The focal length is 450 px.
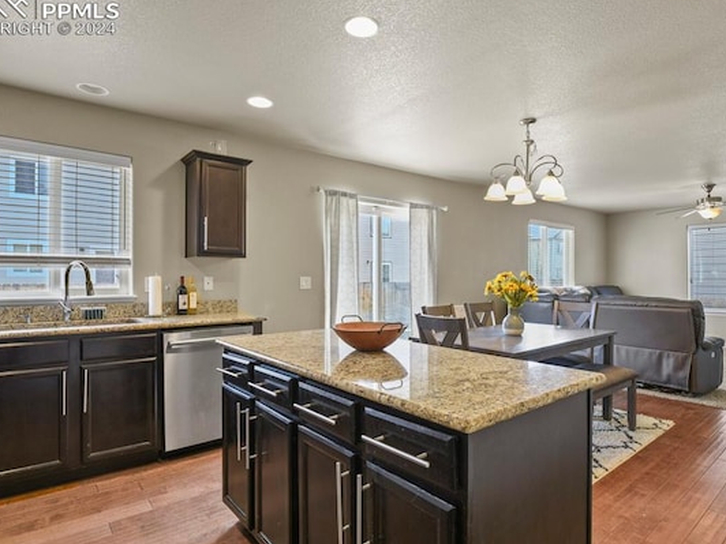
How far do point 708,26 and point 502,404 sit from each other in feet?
7.69

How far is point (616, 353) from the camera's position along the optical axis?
194 inches

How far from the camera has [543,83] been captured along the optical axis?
289 centimetres

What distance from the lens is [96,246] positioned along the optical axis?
11.3 ft

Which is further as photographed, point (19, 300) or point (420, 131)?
point (420, 131)

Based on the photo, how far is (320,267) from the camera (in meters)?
4.61

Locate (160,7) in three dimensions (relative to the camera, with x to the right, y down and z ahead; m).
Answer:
(-0.96, -1.25, 2.18)

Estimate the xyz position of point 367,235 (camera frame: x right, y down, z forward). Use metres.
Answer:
(0.06, -0.42, 5.11)

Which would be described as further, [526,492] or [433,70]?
[433,70]

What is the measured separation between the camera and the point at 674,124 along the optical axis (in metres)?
3.62

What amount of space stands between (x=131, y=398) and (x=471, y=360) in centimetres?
237

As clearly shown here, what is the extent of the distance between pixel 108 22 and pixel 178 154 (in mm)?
1469

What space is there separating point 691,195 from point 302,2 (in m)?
7.06

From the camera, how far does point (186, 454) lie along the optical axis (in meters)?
3.25

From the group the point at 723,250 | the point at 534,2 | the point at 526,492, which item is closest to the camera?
the point at 526,492

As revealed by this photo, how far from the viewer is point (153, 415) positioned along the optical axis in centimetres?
309

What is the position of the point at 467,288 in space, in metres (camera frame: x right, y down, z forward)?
(1.46, 0.23, 6.12)

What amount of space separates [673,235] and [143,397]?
8.87 meters

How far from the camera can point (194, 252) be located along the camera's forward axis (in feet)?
12.0

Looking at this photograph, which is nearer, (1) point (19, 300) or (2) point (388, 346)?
(2) point (388, 346)

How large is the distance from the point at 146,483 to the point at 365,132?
3103mm

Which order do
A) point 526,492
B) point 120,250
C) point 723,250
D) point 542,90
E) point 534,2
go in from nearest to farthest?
1. point 526,492
2. point 534,2
3. point 542,90
4. point 120,250
5. point 723,250

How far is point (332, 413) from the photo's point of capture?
1.49m
